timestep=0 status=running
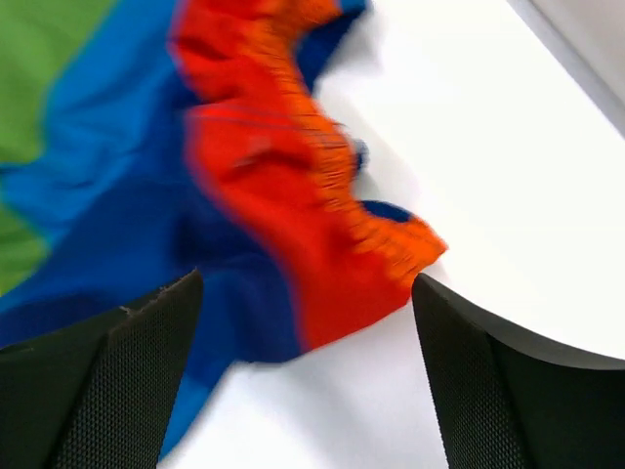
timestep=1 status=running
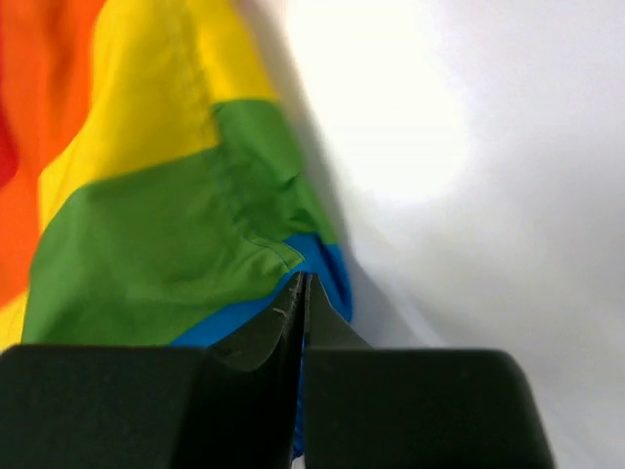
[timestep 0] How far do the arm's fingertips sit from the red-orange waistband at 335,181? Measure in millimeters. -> 90 mm.
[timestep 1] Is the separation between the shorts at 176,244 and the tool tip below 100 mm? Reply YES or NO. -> YES.
